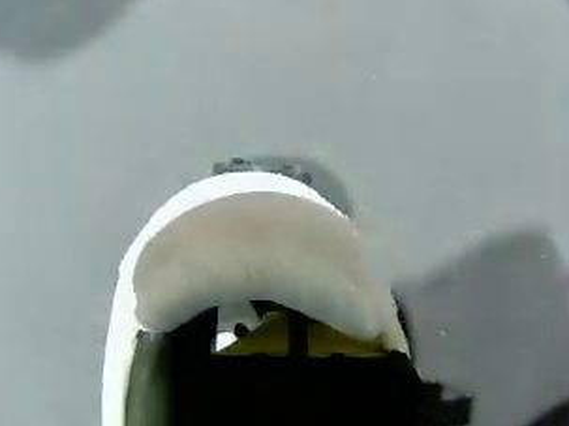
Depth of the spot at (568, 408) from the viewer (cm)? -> 15.9
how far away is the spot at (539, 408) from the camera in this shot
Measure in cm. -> 16.1
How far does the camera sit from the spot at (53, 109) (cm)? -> 19.4
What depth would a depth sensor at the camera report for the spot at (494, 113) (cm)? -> 18.6
